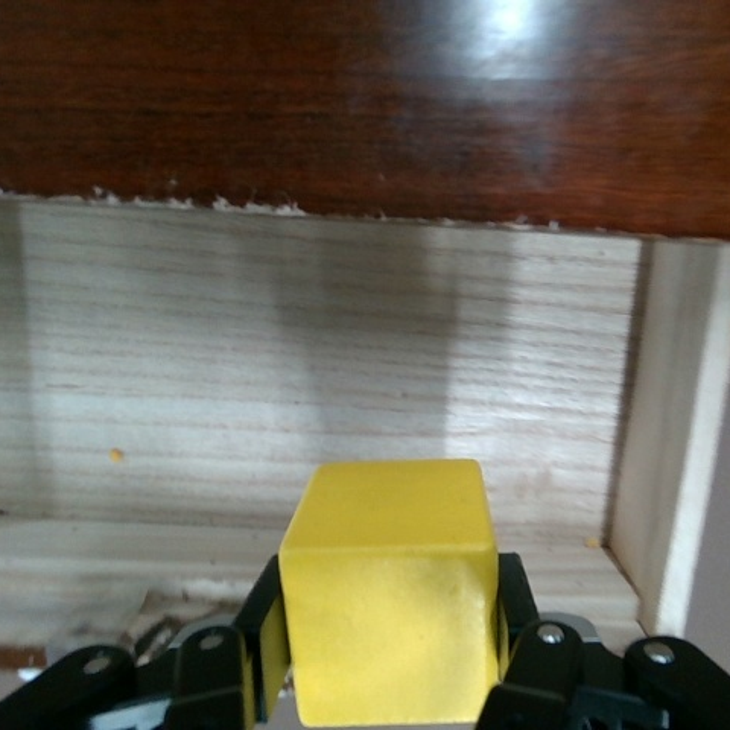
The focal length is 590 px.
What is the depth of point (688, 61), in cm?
13.4
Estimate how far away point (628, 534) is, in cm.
23.1
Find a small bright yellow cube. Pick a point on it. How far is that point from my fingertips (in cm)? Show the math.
Where the fingertips would meet: at (395, 581), depth ~ 16.4 cm
Small bright yellow cube: at (390, 595), depth ~ 13.4 cm
Ahead = object depth - fingertip depth = 13.4 - 16.4 = -3.0 cm
Right of the fingertips ~ 0.1 cm
Down from the fingertips ~ -0.8 cm
Distance = sqrt(ahead**2 + right**2 + down**2) = sqrt((-3.0)**2 + 0.1**2 + (-0.8)**2) = 3.1 cm
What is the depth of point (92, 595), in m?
0.198
